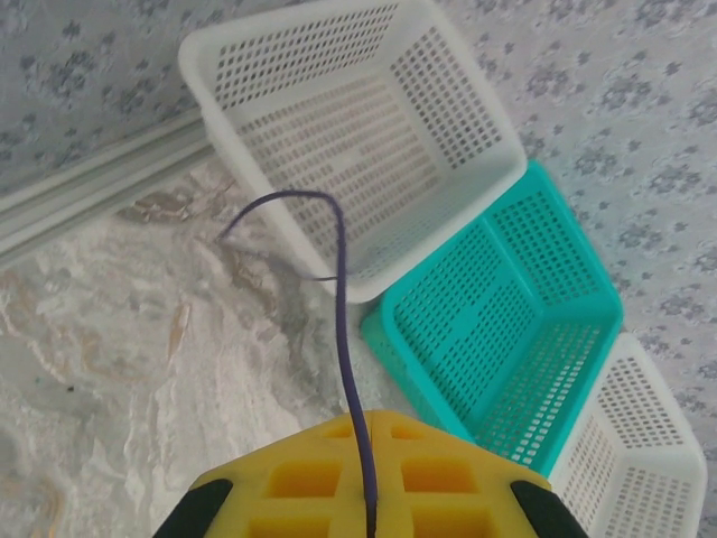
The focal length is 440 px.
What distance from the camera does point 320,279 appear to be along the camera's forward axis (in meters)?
0.361

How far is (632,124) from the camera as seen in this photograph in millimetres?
492

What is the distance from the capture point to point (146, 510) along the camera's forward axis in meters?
0.344

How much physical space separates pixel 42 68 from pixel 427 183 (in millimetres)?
428

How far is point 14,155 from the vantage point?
33.7cm

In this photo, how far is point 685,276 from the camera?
55.3cm

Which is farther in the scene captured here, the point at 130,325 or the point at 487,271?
the point at 487,271

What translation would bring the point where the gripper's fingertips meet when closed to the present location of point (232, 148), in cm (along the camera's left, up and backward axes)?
(10.5, 13.1, -25.3)

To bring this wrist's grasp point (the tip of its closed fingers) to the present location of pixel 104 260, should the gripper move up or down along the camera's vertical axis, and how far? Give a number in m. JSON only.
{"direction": "up", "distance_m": 0.043}

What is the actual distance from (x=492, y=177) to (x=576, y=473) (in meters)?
0.439

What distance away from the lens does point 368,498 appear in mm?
60

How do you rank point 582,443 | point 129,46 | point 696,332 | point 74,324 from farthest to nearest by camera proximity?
point 582,443
point 696,332
point 74,324
point 129,46

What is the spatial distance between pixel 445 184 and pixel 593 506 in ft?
1.667

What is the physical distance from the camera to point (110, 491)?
13.17 inches

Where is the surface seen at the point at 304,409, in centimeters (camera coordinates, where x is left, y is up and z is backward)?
(5.9, -13.8, -43.4)

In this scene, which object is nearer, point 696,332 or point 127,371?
point 127,371

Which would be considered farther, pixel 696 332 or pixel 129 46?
pixel 696 332

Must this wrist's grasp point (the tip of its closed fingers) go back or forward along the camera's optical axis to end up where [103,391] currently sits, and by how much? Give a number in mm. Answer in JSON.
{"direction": "forward", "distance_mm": 254}

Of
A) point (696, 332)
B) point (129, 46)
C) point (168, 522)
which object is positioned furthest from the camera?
point (696, 332)

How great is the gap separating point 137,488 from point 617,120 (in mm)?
603

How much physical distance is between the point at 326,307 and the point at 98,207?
0.233 m

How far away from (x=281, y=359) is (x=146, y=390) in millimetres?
123

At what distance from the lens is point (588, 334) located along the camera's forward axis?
59.2 cm

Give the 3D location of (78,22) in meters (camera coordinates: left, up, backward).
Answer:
(0.171, 0.148, -0.261)

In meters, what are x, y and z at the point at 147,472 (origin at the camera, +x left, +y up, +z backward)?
(0.175, -0.163, -0.351)

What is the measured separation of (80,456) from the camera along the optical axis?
33.0cm

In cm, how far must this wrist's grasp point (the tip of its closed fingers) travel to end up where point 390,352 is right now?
35.1
